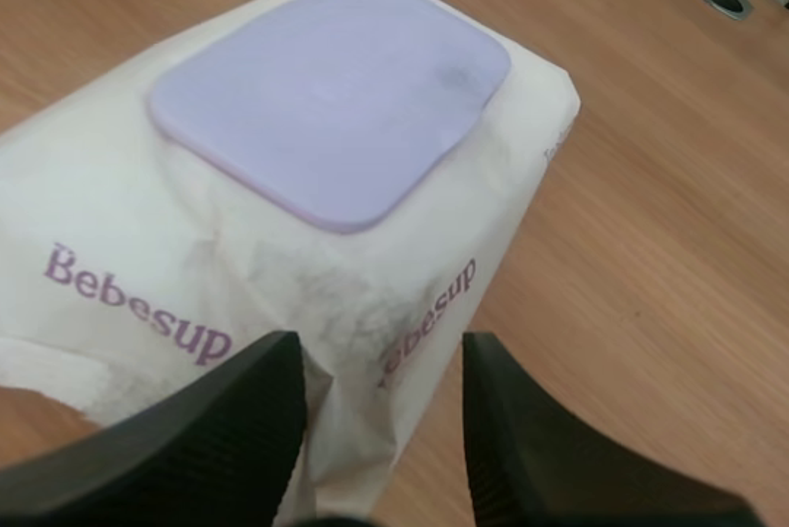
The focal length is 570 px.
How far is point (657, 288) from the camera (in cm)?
26.6
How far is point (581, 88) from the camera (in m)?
0.348
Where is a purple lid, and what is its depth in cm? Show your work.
Pixel: (331, 101)
Endpoints: (239, 29), (441, 157)
Apparent size = sqrt((441 - 239)^2 + (157 - 29)^2) = 239 px
True size: about 6.8 cm
Depth = focal length * true size / apparent size = 570 * 6.8 / 239 = 16.2 cm
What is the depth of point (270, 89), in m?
0.151
